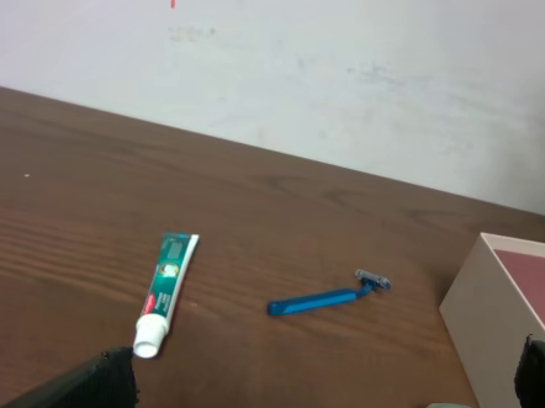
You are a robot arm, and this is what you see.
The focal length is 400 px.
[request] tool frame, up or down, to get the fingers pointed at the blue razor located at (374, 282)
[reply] down
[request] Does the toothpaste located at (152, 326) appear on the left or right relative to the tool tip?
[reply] left
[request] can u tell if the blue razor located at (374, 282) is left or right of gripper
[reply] right
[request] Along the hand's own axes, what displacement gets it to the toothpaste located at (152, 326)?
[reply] 11.1 cm left; 10.8 cm down; 14.0 cm forward
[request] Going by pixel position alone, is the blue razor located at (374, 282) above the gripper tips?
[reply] yes
